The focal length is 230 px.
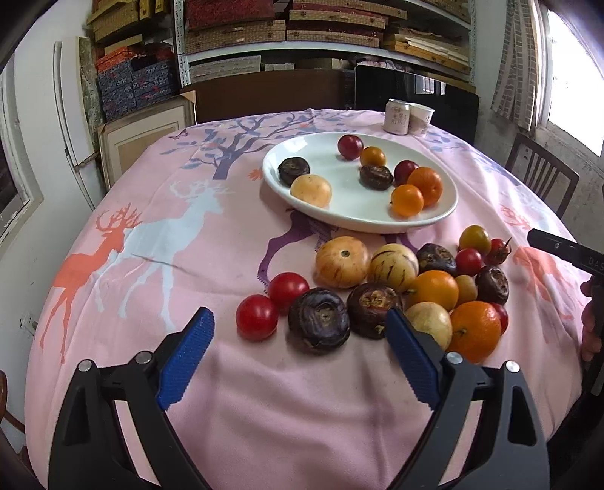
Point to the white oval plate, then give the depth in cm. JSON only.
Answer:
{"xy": [313, 149], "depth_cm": 34.6}

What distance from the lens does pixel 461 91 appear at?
3.183ft

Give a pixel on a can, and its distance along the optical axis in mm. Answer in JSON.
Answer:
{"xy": [396, 115], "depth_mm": 470}

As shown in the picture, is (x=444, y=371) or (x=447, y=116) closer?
(x=444, y=371)

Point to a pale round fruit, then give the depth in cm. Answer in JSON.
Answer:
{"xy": [430, 320], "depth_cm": 11.5}

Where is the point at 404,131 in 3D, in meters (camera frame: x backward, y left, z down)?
(-0.497, -0.272, -0.299)

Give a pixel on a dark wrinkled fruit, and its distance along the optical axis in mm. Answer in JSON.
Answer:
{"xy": [319, 320], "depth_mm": 136}

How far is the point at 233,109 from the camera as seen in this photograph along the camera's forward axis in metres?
1.040

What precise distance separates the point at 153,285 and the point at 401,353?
7.70 inches

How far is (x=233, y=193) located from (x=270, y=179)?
68mm

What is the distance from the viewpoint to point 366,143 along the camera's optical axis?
1.170 feet

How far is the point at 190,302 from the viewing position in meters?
0.168

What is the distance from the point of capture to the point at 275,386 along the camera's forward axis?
0.124 metres

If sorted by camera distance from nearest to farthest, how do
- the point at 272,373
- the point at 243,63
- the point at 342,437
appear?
the point at 342,437 → the point at 272,373 → the point at 243,63

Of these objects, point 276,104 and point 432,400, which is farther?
point 276,104

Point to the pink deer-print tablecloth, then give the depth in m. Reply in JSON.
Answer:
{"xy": [150, 271], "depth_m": 0.189}

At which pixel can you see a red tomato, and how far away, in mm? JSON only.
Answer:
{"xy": [256, 316], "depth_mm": 139}

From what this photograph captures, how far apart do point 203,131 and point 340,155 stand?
0.398m

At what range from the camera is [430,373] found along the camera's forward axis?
62mm

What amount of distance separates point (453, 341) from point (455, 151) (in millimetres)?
516

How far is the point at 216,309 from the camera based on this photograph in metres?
0.166

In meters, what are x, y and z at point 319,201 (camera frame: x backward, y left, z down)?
(-0.223, -0.021, -0.046)

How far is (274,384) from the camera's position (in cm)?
12.5
